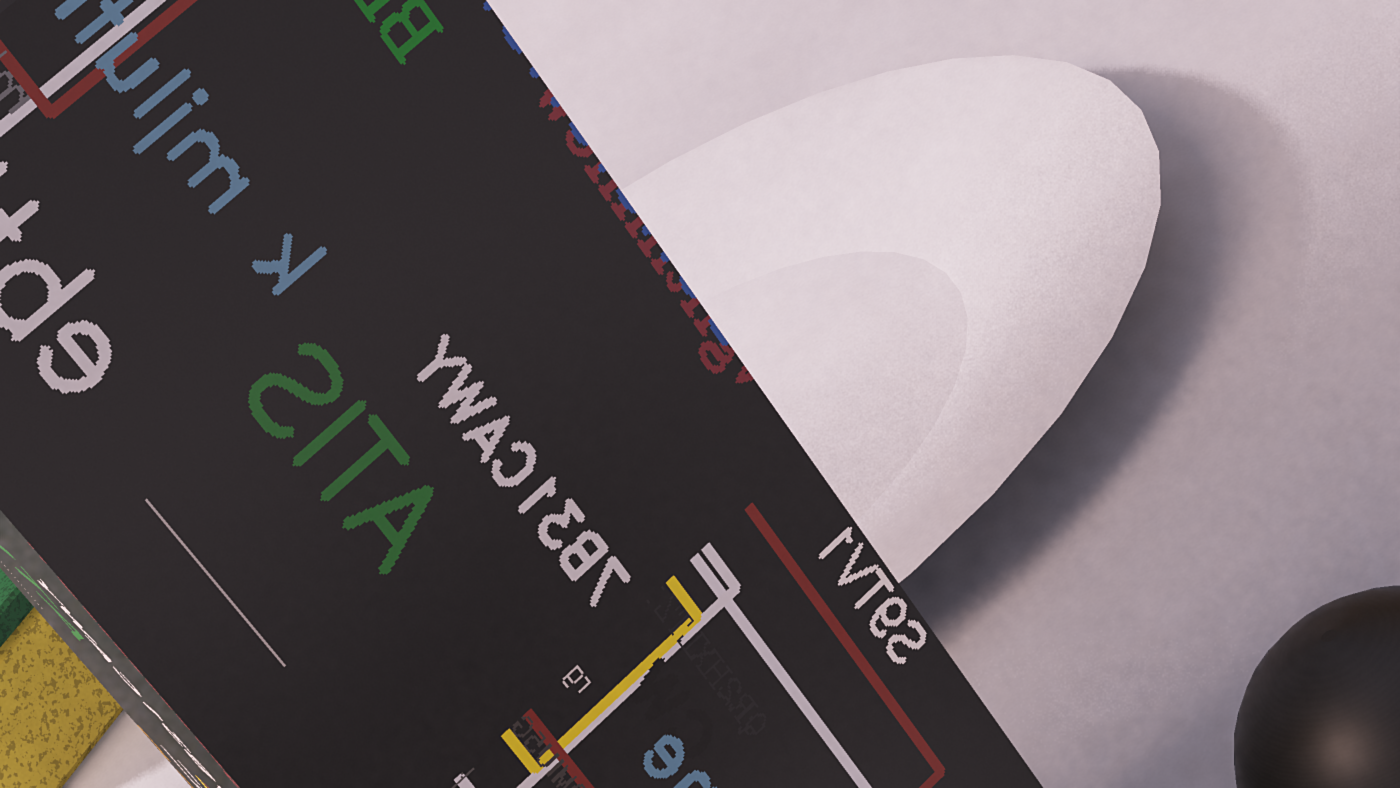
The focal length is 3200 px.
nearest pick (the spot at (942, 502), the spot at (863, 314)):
The spot at (942, 502).
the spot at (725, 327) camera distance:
65.5 centimetres.
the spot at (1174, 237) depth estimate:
58.8 centimetres.
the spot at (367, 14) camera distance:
32.5 centimetres.
